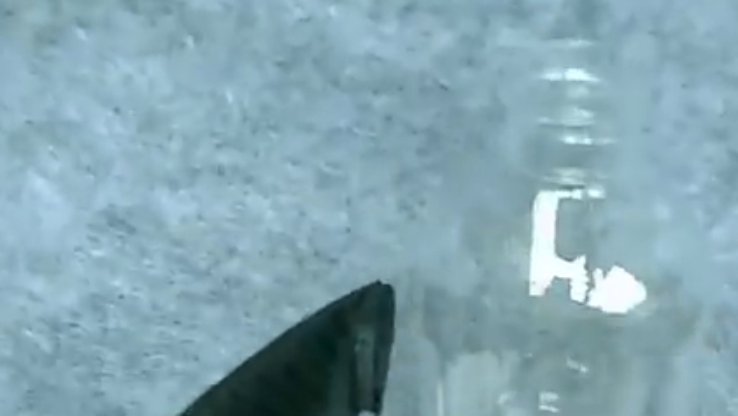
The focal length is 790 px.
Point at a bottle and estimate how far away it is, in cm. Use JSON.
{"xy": [556, 378], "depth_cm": 14.9}
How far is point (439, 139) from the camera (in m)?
0.130
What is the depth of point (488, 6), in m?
0.118
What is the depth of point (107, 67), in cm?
13.1
